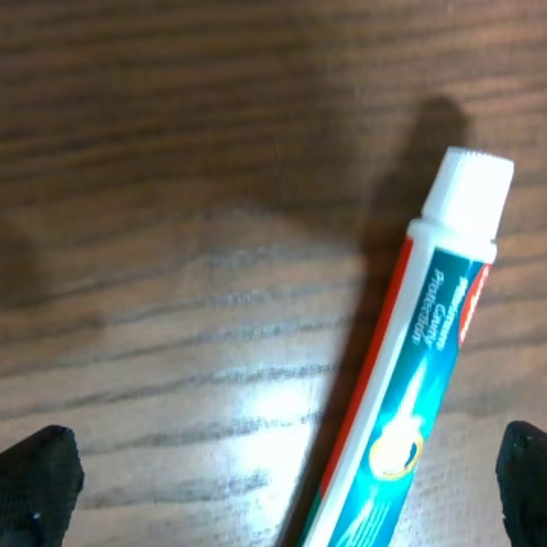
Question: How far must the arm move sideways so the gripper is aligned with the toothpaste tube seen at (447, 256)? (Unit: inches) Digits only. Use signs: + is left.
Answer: -1.6

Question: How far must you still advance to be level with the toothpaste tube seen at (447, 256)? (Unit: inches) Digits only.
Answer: 1.3

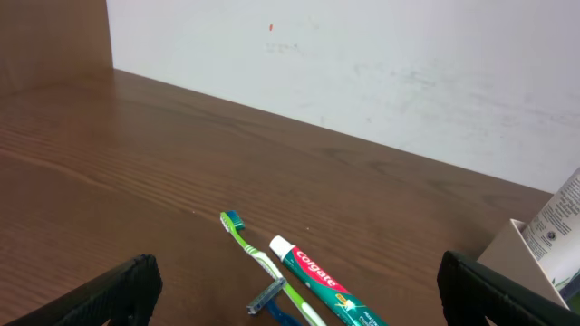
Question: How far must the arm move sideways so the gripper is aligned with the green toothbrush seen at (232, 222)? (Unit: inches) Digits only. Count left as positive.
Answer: +2.6

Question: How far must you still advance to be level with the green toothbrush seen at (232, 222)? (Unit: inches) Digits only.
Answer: 7.6

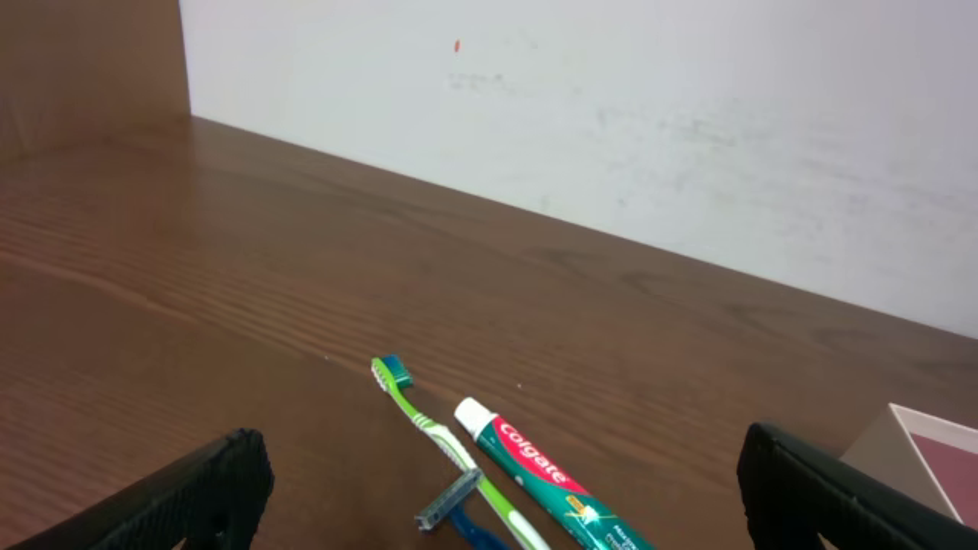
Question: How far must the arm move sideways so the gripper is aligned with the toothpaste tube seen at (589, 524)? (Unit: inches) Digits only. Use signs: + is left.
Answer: -2.0

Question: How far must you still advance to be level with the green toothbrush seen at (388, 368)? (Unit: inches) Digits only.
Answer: 7.8

